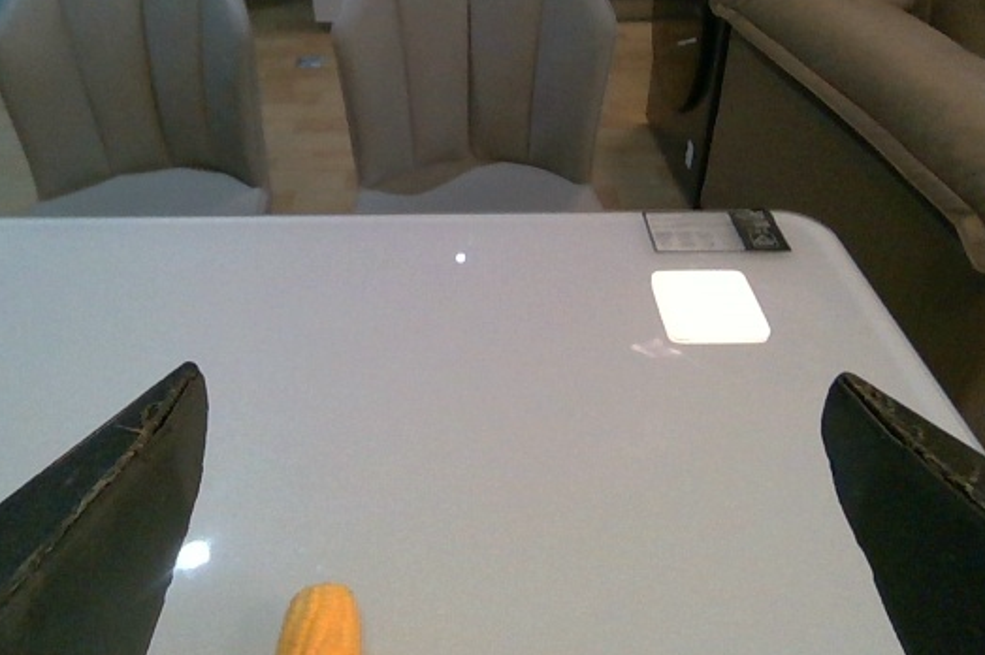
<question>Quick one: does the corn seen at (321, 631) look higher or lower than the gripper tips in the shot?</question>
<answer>lower</answer>
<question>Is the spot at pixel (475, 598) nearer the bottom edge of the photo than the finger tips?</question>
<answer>yes</answer>
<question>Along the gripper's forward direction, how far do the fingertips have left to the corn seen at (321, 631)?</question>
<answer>14.8 centimetres</answer>
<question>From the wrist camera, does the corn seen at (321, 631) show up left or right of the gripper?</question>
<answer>left</answer>
